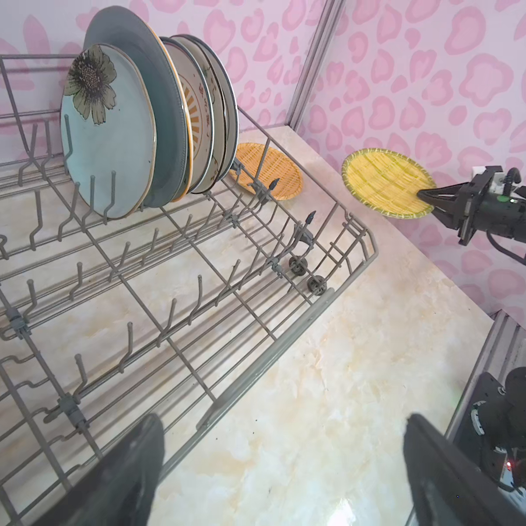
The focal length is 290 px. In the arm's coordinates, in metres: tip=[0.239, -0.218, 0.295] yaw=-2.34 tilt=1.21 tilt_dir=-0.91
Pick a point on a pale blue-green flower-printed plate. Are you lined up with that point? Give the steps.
Pale blue-green flower-printed plate: at (106, 108)
Where the gripper would land if lowered straight down: (183, 508)
Gap right in the picture: about -0.190 m
Gap up in the picture: about 0.377 m
Picture right, in the arm's axes = (cos(yaw), sin(yaw)) = (cos(-2.34), sin(-2.34)) = (-0.696, -0.718)
Picture up, in the arm's axes = (-sin(yaw), cos(yaw)) = (0.718, -0.696)
Move = gap right * picture right + gap up * picture up = -0.190 * (-0.696, -0.718) + 0.377 * (0.718, -0.696) = (0.403, -0.126) m
New position = tip + move = (0.239, -0.218) + (0.403, -0.126) = (0.642, -0.344) m
Distance to move = sqrt(0.403^2 + (-0.126)^2) = 0.422 m
Lined up (within 0.02 m)? 0.422 >= 0.02, so no
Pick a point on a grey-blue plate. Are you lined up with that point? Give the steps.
Grey-blue plate: at (115, 28)
Where the gripper would land if lowered straight down: (183, 508)
Gap right in the picture: about -0.184 m
Gap up in the picture: about 0.406 m
Picture right, in the arm's axes = (cos(yaw), sin(yaw)) = (cos(-2.34), sin(-2.34)) = (-0.696, -0.718)
Picture up, in the arm's axes = (-sin(yaw), cos(yaw)) = (0.718, -0.696)
Move = gap right * picture right + gap up * picture up = -0.184 * (-0.696, -0.718) + 0.406 * (0.718, -0.696) = (0.420, -0.150) m
New position = tip + move = (0.239, -0.218) + (0.420, -0.150) = (0.659, -0.368) m
Distance to move = sqrt(0.420^2 + (-0.150)^2) = 0.446 m
Lined up (within 0.02 m)? 0.446 >= 0.02, so no
